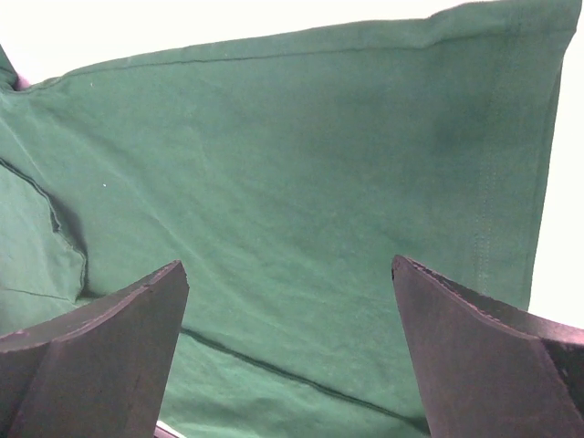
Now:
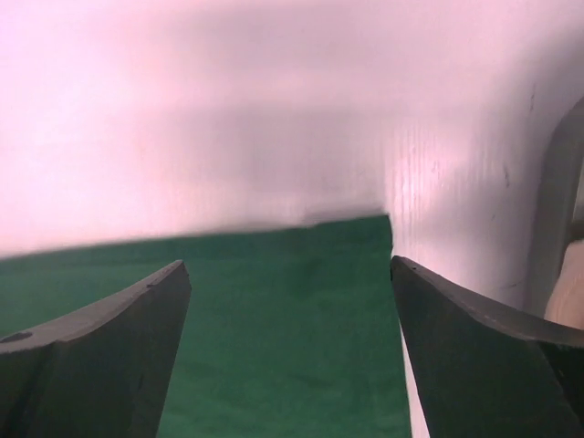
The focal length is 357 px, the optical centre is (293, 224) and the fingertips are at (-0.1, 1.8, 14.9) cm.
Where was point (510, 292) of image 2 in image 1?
out of view
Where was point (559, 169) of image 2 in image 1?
out of view
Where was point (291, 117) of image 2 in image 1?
out of view
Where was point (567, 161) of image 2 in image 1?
out of view
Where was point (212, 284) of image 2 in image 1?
[306, 97]
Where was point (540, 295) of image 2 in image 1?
out of view
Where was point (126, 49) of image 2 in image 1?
out of view
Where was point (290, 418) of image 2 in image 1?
[367, 283]
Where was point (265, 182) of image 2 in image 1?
out of view
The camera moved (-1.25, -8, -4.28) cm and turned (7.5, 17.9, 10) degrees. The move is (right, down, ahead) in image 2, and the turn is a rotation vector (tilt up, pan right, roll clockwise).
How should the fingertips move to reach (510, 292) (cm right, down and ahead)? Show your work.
Same point in image 1: out of view, so can't triangulate
Depth ≈ 21.9 cm
Right of the camera ≈ 13.5 cm
Down from the camera ≈ 4.2 cm
Offset = (right, down, depth) − fingertips = (13.5, 4.2, 21.9) − (-0.1, 1.8, 14.9) = (13.6, 2.4, 7.0) cm
Between the fingers? no
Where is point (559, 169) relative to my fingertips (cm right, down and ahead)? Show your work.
Same point in image 1: out of view, so can't triangulate
Depth ≈ 19.2 cm
Right of the camera ≈ 14.5 cm
Down from the camera ≈ -3.0 cm
Offset = (right, down, depth) − fingertips = (14.5, -3.0, 19.2) − (-0.1, 1.8, 14.9) = (14.6, -4.8, 4.3) cm
Between the fingers? no
